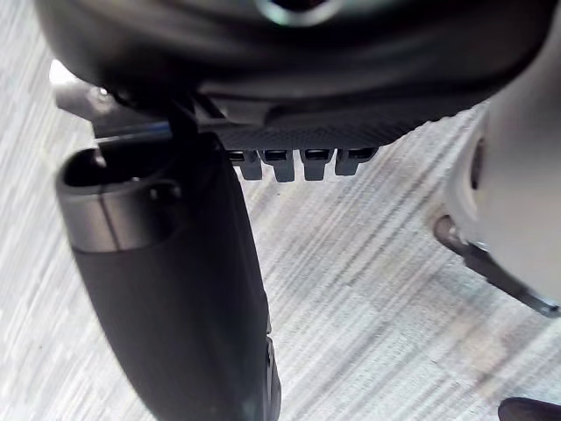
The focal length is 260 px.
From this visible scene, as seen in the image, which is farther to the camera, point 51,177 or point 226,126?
point 51,177

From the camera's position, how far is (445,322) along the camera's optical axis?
0.501m

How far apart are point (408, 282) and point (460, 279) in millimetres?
91

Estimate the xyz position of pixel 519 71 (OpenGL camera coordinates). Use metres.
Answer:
(0.041, 0.025, -0.046)

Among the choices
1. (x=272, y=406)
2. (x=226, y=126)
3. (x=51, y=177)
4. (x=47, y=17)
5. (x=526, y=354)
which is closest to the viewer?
(x=47, y=17)

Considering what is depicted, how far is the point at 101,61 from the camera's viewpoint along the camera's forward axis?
0.139 feet

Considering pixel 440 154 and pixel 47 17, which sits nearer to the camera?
pixel 47 17

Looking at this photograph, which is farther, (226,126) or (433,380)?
(433,380)

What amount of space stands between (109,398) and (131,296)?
3.800 feet

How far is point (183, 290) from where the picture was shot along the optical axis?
0.170 ft

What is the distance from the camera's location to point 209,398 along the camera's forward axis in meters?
0.060

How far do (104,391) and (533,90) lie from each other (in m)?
1.234

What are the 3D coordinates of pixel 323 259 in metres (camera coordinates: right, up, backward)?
(0.088, -0.100, -0.597)

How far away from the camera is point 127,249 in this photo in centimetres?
4.6

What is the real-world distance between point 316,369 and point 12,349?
148.2cm

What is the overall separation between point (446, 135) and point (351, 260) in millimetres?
310

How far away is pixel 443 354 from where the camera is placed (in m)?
0.501

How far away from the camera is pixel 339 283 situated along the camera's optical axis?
22.86 inches

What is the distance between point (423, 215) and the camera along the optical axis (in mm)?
519

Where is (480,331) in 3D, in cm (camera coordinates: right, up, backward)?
(35.7, -21.2, -48.1)

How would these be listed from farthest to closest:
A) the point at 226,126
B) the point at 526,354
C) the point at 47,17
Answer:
the point at 526,354
the point at 226,126
the point at 47,17

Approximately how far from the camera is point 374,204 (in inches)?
21.95

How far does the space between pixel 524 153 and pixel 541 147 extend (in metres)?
0.011
